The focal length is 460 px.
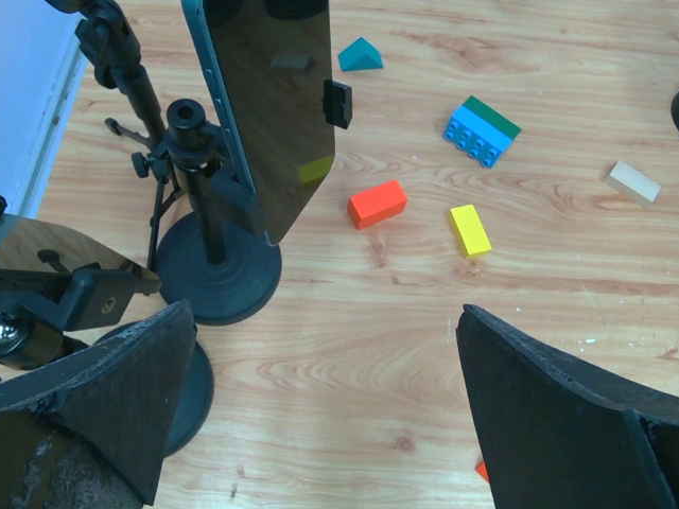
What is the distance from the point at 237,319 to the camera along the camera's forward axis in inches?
15.35

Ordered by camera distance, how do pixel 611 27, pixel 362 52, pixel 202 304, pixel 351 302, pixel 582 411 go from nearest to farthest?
pixel 582 411
pixel 202 304
pixel 351 302
pixel 362 52
pixel 611 27

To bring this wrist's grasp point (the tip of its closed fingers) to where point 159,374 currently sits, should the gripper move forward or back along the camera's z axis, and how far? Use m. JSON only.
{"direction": "back", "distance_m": 0.033}

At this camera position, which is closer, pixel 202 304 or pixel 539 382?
pixel 539 382

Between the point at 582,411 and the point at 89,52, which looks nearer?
the point at 582,411

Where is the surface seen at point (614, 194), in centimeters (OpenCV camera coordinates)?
(29.0, -6.3, 48.6)

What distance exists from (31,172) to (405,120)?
1.259 ft

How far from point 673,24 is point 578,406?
723 millimetres

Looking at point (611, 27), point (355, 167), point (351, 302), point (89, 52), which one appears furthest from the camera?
point (611, 27)

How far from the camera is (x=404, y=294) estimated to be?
42.1 cm

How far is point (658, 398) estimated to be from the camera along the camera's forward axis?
0.260 feet

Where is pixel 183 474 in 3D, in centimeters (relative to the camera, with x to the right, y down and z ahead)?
(-12.1, 17.0, 34.8)

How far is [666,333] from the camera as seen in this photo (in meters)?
0.429

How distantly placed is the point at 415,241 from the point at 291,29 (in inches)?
11.64

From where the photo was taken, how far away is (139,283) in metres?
0.227

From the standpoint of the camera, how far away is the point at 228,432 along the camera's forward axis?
14.27 inches

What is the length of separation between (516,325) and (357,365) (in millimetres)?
151

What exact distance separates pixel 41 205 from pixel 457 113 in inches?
16.32

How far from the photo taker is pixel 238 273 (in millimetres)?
397

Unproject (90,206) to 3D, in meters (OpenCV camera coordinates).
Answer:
(-0.236, -0.046, 0.428)

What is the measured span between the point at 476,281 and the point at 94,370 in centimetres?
38.9

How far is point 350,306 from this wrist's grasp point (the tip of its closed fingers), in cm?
26.5

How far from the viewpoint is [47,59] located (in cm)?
49.1

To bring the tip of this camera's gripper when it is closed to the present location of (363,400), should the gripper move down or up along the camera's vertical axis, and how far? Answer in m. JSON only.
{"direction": "down", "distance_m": 0.103}

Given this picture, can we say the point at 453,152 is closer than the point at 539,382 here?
No

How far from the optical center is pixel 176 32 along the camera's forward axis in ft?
1.709

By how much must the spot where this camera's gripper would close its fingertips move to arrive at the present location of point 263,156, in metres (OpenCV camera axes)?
(-0.027, -0.059, 0.039)
